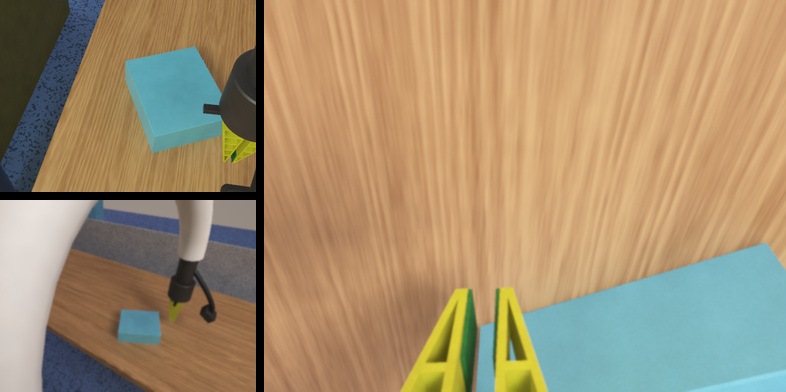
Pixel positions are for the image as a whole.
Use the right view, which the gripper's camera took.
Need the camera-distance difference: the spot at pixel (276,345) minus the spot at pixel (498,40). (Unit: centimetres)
7.1 centimeters.

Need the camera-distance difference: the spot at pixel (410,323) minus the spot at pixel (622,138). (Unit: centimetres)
4.8 centimeters.

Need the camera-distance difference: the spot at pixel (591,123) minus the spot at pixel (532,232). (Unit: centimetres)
-2.3 centimeters.

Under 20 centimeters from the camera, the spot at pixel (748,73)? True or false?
True.

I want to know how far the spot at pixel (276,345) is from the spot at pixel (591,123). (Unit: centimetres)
15.6 centimeters.

